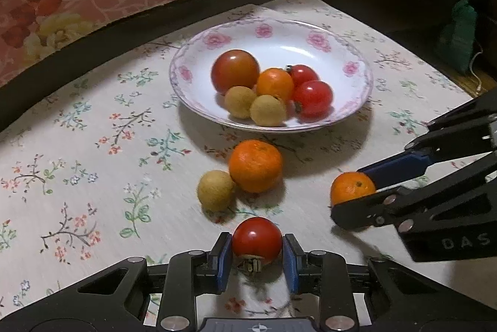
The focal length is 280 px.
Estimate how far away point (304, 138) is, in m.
0.220
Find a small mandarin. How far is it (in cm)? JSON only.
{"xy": [350, 185], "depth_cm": 16.5}
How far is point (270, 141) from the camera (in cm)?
21.8
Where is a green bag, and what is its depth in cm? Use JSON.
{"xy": [456, 35], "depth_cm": 71.8}
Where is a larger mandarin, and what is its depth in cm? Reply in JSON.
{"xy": [255, 166], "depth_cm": 17.2}
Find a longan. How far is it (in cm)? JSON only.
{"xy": [216, 190], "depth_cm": 16.9}
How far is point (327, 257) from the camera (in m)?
0.100
